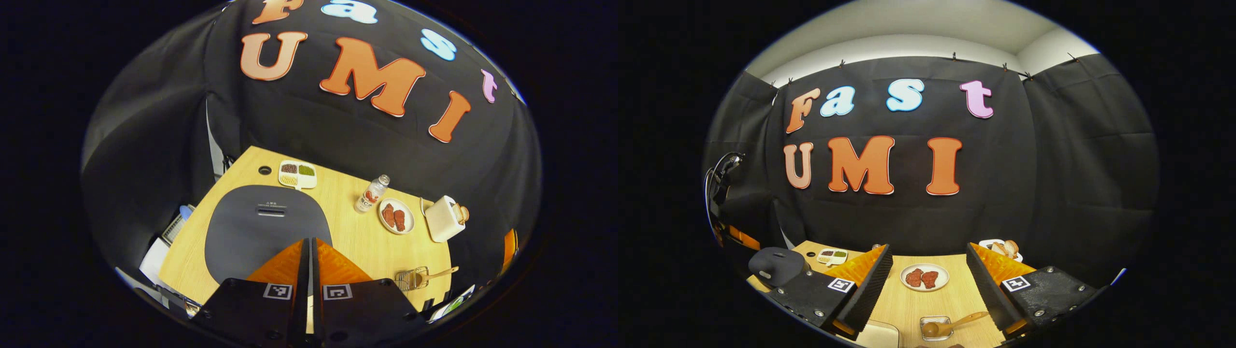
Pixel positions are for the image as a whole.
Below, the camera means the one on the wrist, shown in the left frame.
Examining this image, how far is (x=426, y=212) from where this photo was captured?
633mm

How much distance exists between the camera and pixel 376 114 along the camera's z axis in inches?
21.39

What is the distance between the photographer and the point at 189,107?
1.838 ft

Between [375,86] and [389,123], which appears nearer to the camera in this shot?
[375,86]

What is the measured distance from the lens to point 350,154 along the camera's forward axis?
2.334 feet

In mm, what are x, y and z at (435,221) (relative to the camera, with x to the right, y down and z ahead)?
(628, 256, 544)

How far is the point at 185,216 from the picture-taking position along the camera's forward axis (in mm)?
752

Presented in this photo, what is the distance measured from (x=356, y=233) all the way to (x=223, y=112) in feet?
3.260

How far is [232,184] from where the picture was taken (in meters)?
0.551

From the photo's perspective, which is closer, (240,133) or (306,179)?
(306,179)

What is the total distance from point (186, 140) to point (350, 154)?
914 mm

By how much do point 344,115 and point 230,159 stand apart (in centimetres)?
90.6

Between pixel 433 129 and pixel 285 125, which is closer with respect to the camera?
pixel 433 129

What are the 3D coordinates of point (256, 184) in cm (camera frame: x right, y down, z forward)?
(-20.5, 3.7, 58.5)

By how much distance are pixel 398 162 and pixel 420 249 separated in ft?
1.569

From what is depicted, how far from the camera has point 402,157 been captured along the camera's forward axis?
60.9 cm

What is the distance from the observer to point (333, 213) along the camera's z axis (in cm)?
53.7

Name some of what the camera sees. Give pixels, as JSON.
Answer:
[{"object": "rice cooker", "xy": [267, 227]}]
